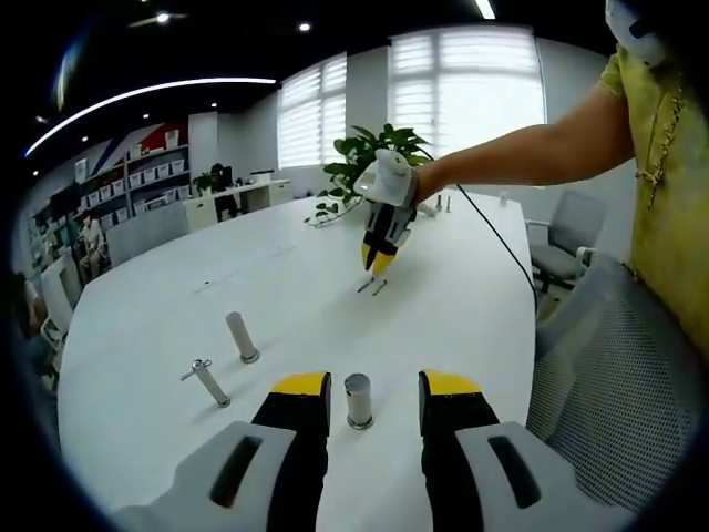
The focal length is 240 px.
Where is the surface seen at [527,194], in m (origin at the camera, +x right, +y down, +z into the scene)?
(1.474, -0.714, 1.755)

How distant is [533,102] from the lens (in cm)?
138.9

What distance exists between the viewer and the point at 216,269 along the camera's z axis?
0.474 metres

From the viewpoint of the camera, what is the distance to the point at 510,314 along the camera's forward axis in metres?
0.326

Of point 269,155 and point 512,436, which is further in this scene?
point 269,155

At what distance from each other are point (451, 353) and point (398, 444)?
0.136 metres

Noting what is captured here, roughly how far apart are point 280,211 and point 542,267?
4.998ft

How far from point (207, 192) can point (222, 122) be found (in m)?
2.732

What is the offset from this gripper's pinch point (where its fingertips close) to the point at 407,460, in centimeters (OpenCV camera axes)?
(2.7, 10.3, 3.3)

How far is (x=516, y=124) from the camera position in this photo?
1588 millimetres

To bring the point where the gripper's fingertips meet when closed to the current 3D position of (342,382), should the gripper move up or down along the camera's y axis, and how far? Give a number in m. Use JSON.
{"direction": "down", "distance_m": 0.062}

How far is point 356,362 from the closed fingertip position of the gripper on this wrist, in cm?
15.0

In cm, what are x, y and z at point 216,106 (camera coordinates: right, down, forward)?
(-337.5, -358.0, 333.1)

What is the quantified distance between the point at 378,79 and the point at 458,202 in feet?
7.002

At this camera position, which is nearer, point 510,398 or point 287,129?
point 510,398

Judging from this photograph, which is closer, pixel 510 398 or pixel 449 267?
pixel 510 398

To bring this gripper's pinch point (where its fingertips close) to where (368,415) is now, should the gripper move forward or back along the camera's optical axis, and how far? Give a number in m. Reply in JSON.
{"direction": "forward", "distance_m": 0.062}

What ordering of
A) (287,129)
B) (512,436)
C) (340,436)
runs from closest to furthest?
(512,436) → (340,436) → (287,129)

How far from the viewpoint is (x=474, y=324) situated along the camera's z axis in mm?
312

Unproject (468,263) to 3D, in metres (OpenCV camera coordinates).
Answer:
(0.220, -0.017, 0.497)

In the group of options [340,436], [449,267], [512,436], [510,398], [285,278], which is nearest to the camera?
[512,436]

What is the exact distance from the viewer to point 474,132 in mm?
1858

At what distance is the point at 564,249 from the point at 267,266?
1900 mm

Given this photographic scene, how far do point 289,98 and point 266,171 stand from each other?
4.555 feet

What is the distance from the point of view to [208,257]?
54.3 centimetres

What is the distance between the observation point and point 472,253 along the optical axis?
552 mm

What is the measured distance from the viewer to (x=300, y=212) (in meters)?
0.979
